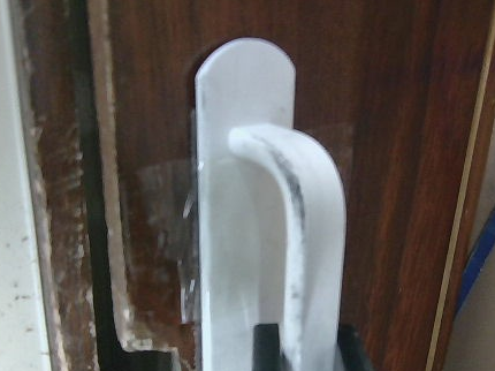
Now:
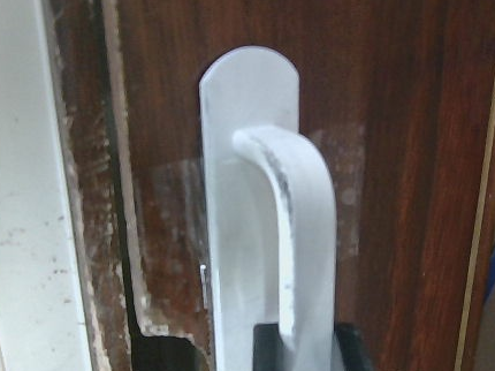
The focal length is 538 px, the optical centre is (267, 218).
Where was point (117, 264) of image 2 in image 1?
[88, 289]
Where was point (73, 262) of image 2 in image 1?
[37, 286]
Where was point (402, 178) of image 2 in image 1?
[384, 193]
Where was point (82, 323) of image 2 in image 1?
[45, 353]
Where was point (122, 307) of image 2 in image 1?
[92, 335]
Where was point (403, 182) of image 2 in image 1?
[385, 198]
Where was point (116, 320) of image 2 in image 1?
[85, 350]
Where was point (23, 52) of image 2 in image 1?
out of view
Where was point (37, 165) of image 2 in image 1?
out of view
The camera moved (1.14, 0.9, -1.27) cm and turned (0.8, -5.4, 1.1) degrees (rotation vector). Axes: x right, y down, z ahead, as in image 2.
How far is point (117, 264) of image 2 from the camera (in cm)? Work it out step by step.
Same point in image 1: (88, 289)
Lens distortion: small
With the camera's turn undone = (88, 289) rotated by (-0.8, 5.4, -1.1) degrees = (144, 298)
Shift in y = 298 − 264 = 34 px
Pixels from centre = 298 − 218 = 80 px
Depth = (focal length × move down − pixels from centre × move ahead) / shift = (538 × 0.9 − 80 × (-1.27)) / 34 = (484.2 − (-101.6)) / 34 = 585.8 / 34 = 17.2 cm
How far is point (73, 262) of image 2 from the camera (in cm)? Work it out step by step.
Same point in image 1: (37, 286)
Lens distortion: small
With the camera's turn undone = (37, 286) rotated by (-0.8, 5.4, -1.1) degrees = (96, 295)
Shift in y = 295 − 262 = 33 px
Pixels from centre = 295 − 218 = 77 px
Depth = (focal length × move down − pixels from centre × move ahead) / shift = (538 × 0.9 − 77 × (-1.27)) / 33 = (484.2 − (-97.79)) / 33 = 581.99 / 33 = 17.6 cm
